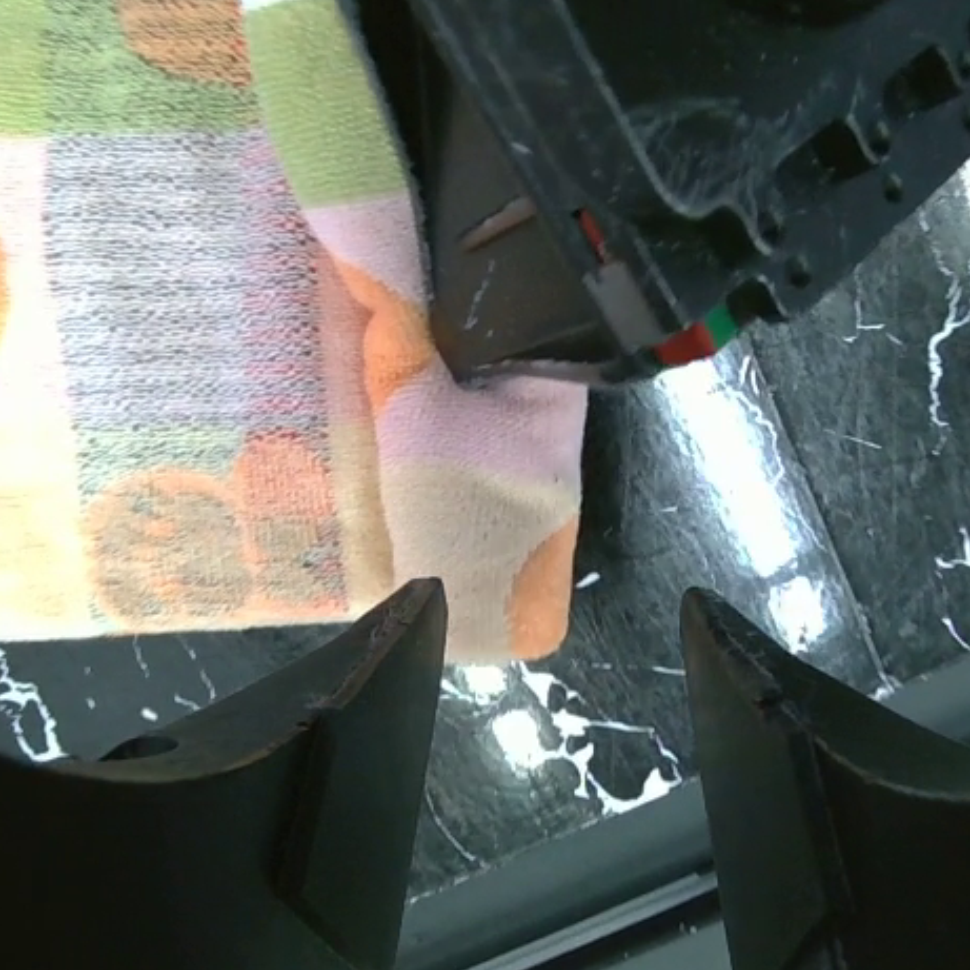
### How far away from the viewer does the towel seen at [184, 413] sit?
Around 18 centimeters.

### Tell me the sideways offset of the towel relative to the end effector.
From here, 8 centimeters to the left.

